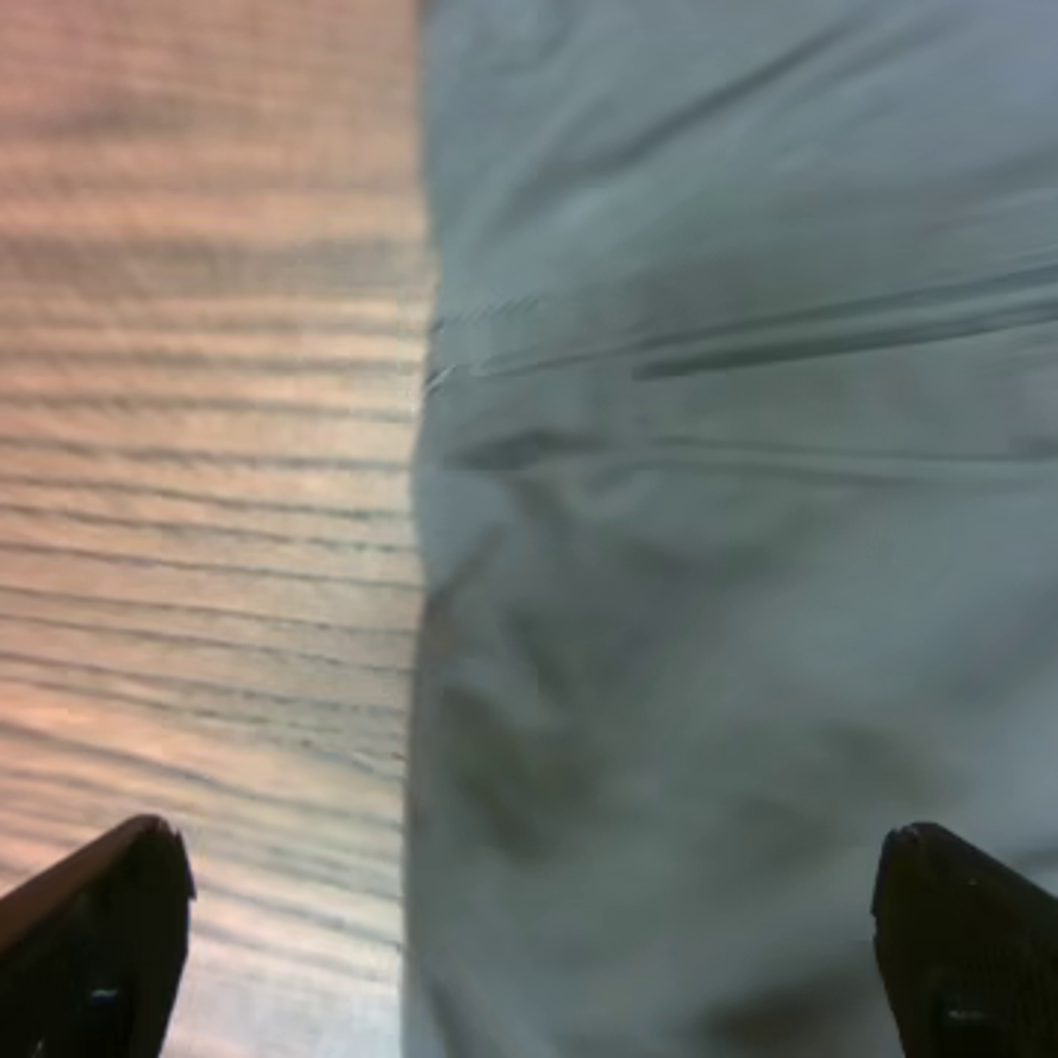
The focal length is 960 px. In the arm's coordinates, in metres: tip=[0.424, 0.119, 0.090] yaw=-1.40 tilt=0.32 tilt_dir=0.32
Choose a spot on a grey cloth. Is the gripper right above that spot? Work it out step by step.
Grey cloth: at (944, 468)
Spot straight below the gripper: (555, 646)
Error right in the image ~ 0.074 m
Error up in the image ~ 0.036 m
Image right, in the arm's axes = (cos(yaw), sin(yaw)) = (cos(-1.40), sin(-1.40)) = (0.170, -0.985)
Image up, in the arm's axes = (-sin(yaw), cos(yaw)) = (0.985, 0.170)
Move = error right * image right + error up * image up = 0.074 * (0.170, -0.985) + 0.036 * (0.985, 0.170) = (0.048, -0.067) m
Goal = tip + move = (0.424, 0.119) + (0.048, -0.067) = (0.472, 0.052) m
Distance to move = sqrt(0.048**2 + (-0.067)**2) = 0.082 m
Lined up (within 0.02 m)? 0.082 >= 0.02, so no
